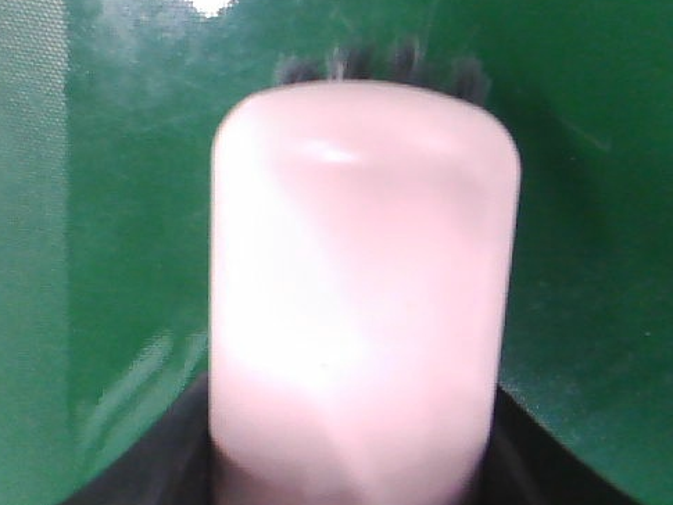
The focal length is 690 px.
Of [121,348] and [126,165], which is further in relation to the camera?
[121,348]

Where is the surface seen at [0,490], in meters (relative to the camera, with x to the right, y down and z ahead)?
(-0.111, 0.079, 0.230)

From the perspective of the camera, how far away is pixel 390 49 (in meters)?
0.168

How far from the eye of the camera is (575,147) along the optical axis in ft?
0.571

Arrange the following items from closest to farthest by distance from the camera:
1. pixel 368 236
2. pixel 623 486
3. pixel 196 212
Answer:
pixel 368 236
pixel 196 212
pixel 623 486

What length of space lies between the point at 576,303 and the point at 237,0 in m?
0.120

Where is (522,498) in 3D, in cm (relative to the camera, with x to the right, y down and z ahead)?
(2.3, 3.1, 8.6)

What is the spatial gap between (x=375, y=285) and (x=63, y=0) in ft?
0.408

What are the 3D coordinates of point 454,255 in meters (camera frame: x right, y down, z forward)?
(0.016, 0.001, 0.096)

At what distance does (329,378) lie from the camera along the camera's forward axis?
96 mm

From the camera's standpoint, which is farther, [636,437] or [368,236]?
[636,437]

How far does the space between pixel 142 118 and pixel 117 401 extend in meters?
0.089

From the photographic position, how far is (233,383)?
0.101 m

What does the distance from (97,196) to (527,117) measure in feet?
0.379

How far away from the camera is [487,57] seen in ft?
0.548

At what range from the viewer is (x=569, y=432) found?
0.207 metres

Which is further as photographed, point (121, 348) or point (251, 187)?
point (121, 348)

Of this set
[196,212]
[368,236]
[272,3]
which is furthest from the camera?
[196,212]

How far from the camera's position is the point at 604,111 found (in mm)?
170

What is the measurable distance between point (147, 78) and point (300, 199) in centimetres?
10.0

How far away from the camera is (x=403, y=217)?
0.092 m

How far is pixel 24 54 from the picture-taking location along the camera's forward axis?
6.90 inches

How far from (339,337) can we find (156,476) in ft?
0.097
